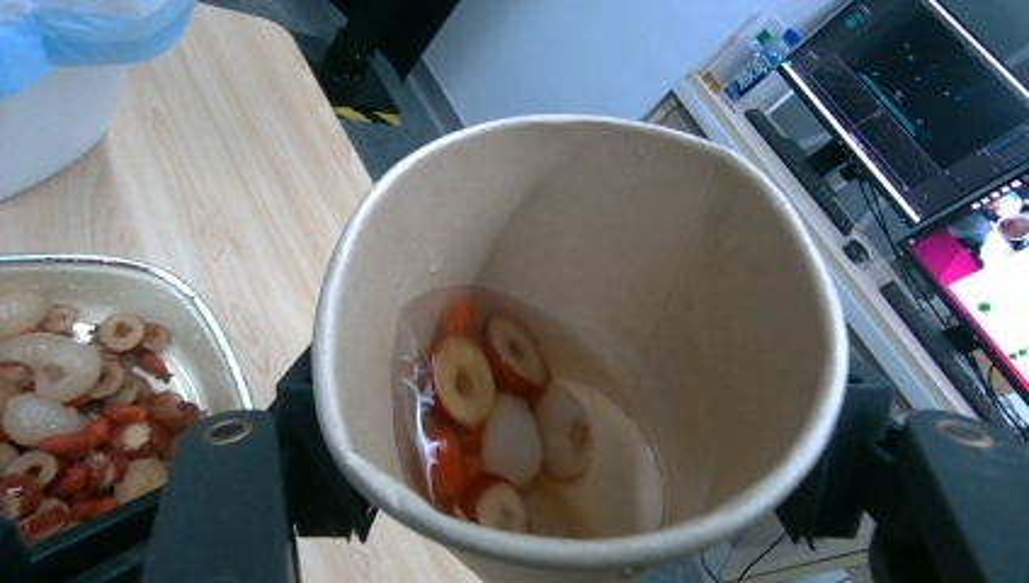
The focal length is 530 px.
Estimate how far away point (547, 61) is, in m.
1.57
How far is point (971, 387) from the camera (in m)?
1.29
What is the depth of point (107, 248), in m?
0.36
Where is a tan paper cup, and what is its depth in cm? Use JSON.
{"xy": [590, 214], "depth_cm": 11.3}
